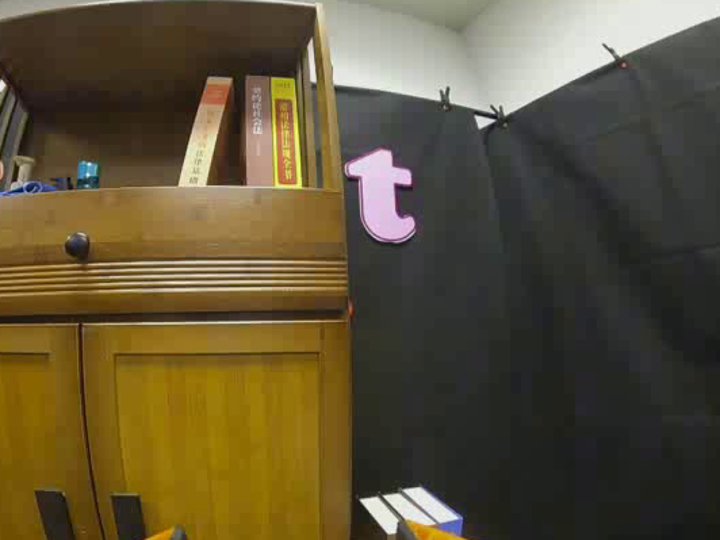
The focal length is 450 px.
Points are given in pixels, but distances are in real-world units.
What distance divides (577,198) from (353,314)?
74.2 centimetres

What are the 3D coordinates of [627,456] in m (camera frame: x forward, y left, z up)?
(0.811, -0.679, -0.461)

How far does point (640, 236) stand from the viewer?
2.982 feet

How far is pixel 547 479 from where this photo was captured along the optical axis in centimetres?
100.2

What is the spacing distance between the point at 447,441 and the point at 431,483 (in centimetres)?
14.2

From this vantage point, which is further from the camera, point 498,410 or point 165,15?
point 498,410

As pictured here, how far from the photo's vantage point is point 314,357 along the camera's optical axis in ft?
1.461

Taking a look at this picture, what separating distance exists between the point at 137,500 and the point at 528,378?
1106 millimetres

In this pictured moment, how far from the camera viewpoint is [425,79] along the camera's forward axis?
2.169 meters

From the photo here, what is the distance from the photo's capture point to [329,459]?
0.425 m

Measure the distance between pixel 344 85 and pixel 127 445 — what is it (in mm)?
1300

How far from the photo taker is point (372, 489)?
1.017 meters

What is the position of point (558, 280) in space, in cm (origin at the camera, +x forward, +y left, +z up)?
(114.5, -56.8, -1.6)

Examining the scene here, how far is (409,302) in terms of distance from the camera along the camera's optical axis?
1.154m

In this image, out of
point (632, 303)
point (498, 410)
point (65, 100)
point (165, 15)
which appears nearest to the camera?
point (165, 15)

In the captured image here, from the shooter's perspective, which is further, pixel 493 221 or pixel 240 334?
pixel 493 221

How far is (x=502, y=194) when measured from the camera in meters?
1.381

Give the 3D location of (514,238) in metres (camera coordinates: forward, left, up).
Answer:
(1.309, -0.492, 0.122)

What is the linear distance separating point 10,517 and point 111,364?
0.240m

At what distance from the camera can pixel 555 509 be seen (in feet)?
3.076

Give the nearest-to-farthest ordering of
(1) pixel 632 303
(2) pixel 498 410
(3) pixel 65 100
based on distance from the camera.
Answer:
(3) pixel 65 100 → (1) pixel 632 303 → (2) pixel 498 410

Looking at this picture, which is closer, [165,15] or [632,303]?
[165,15]

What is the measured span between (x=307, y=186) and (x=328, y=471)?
46.0 centimetres
